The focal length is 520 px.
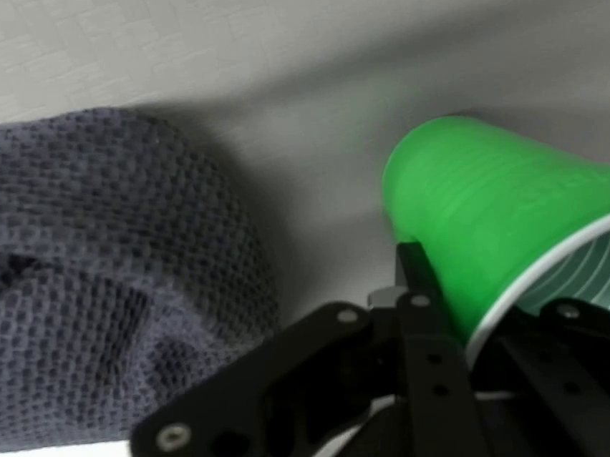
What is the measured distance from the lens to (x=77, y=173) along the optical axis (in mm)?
165

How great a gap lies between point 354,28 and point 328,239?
96 mm

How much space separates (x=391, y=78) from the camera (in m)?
0.21

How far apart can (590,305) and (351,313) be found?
57 millimetres

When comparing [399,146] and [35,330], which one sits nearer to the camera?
[35,330]

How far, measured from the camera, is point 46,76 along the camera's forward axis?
19.4 cm

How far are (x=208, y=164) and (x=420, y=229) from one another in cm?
7.9

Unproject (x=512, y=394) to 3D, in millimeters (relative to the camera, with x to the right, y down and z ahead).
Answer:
(39, 31, 96)

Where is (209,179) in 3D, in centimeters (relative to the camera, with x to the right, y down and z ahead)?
(-3.4, -1.7, 18.8)

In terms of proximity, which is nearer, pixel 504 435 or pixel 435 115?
pixel 504 435

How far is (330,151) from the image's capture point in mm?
225

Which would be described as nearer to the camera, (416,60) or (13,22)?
(13,22)

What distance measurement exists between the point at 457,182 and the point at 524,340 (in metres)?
0.07

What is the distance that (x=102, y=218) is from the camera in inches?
6.21

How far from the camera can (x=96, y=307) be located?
17.5 cm

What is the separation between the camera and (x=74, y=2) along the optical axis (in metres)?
0.18

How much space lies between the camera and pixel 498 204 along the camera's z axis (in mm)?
133
